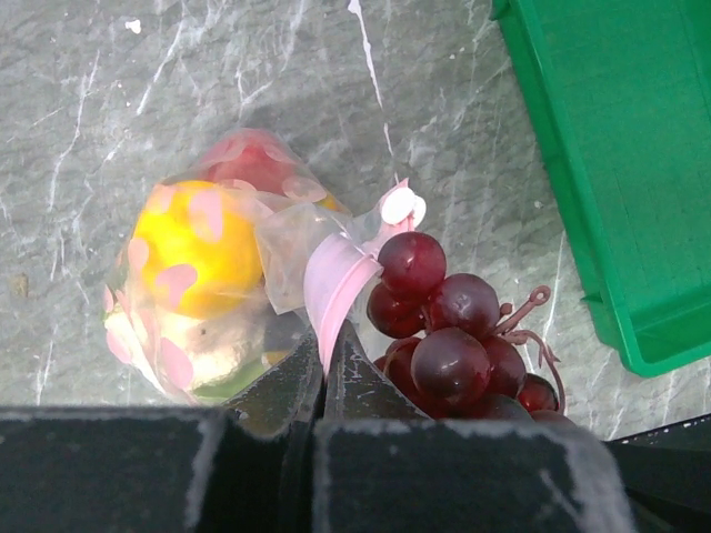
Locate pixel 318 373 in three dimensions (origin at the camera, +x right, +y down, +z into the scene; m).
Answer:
(-0.008, 0.022, 0.097)

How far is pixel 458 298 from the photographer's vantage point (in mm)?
136

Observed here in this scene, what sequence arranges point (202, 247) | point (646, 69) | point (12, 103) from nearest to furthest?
point (202, 247) → point (12, 103) → point (646, 69)

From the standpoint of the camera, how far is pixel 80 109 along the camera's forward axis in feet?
1.241

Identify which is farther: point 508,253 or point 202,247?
point 508,253

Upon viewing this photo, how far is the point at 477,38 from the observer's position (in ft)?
1.334

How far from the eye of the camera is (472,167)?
0.410 m

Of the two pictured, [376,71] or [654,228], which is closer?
[376,71]

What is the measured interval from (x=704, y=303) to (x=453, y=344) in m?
0.423

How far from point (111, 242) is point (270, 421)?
1.194 feet

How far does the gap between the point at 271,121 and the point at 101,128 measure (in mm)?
135

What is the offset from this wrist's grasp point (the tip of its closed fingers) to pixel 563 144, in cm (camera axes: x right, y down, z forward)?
(16.1, -10.8, 20.5)

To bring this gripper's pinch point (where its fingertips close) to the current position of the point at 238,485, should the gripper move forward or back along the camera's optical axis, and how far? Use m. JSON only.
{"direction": "back", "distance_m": 0.108}

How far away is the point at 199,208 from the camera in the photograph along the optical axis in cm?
24.5

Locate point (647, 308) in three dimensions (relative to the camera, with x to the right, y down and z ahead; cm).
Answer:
(26.3, 3.8, 42.9)

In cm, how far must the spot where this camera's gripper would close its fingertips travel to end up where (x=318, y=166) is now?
26.9

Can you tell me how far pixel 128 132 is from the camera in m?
0.382

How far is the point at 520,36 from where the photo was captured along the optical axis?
37.6 cm

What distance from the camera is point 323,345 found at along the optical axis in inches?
4.55

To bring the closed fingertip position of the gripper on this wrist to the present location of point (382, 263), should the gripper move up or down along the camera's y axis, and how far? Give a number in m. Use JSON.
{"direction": "up", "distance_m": 0.019}

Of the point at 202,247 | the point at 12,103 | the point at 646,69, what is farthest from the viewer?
the point at 646,69

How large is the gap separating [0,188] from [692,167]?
1.926 ft

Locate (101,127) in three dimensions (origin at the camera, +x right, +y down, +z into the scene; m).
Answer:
(-0.202, -0.111, 0.380)

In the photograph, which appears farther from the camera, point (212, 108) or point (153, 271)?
point (212, 108)

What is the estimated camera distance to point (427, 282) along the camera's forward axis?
14.1cm

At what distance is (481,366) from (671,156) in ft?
1.359

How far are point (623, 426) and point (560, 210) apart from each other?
20.6 centimetres
